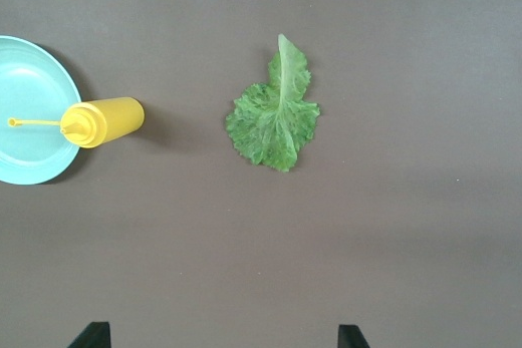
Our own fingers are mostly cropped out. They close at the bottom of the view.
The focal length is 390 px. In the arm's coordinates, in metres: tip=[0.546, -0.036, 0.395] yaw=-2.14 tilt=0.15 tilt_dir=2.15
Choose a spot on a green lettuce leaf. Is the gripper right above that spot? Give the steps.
Green lettuce leaf: pixel (272, 123)
Where the gripper would land: (259, 165)
Error right in the picture ≈ 0.017 m
Error up in the picture ≈ 0.060 m
Picture right, in the arm's axes = (cos(yaw), sin(yaw)) = (cos(-2.14), sin(-2.14)) = (-0.539, -0.842)
Picture up, in the arm's axes = (-sin(yaw), cos(yaw)) = (0.842, -0.539)
Move = error right × picture right + error up × picture up = 0.017 × (-0.539, -0.842) + 0.060 × (0.842, -0.539) = (0.041, -0.047) m
New position = tip + move = (0.546, -0.036) + (0.041, -0.047) = (0.587, -0.083) m
Distance to move = √(0.041² + (-0.047)²) = 0.062 m
Lined up (within 0.02 m)? 0.062 ≥ 0.02, so no
